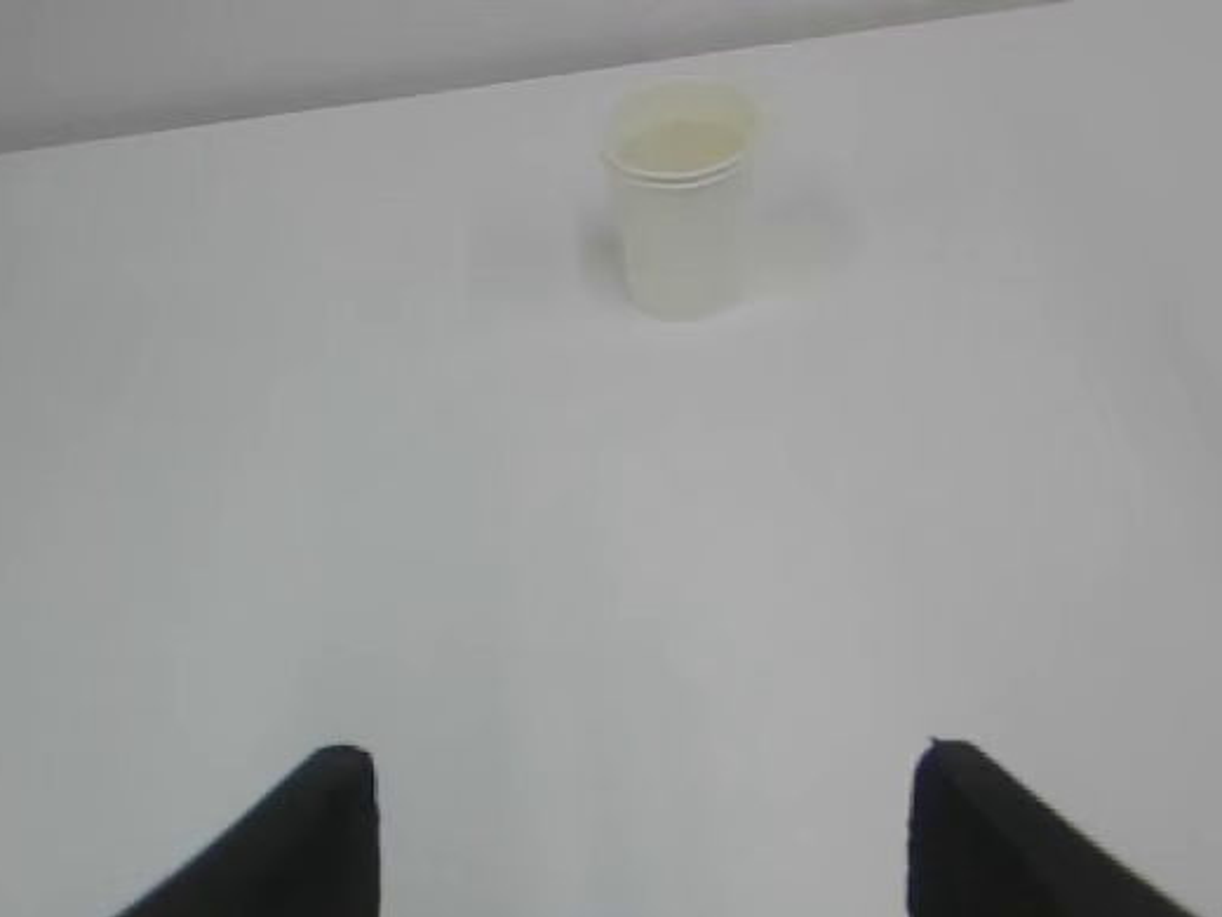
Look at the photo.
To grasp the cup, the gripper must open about 5.5 cm.
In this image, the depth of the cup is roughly 50.8 cm.
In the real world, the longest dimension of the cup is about 10.4 cm.
